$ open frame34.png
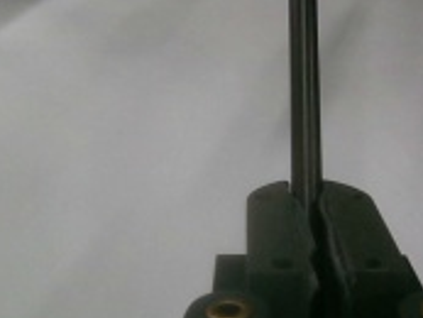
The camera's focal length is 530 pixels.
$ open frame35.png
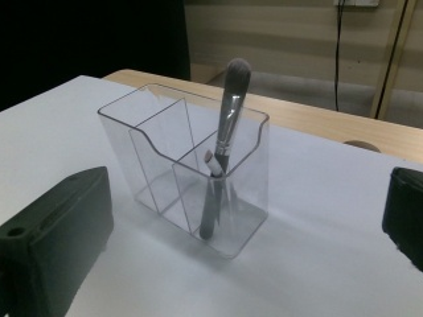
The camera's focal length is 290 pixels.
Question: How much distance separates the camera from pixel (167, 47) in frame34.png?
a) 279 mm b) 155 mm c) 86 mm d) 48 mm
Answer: a) 279 mm

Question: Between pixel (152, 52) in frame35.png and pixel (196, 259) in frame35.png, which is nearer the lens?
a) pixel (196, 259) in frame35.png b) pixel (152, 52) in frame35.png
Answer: a) pixel (196, 259) in frame35.png

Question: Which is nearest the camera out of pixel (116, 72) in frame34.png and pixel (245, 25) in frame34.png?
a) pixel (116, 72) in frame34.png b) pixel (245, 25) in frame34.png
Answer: a) pixel (116, 72) in frame34.png

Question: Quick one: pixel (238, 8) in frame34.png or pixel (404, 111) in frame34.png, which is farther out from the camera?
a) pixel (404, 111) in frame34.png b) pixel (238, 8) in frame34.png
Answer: b) pixel (238, 8) in frame34.png

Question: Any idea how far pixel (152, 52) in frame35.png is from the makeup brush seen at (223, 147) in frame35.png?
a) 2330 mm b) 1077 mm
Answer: b) 1077 mm

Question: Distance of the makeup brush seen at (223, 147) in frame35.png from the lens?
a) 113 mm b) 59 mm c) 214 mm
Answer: c) 214 mm

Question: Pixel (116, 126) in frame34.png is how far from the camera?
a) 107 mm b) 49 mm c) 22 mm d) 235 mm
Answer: d) 235 mm

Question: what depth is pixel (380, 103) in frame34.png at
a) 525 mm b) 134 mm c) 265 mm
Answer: c) 265 mm

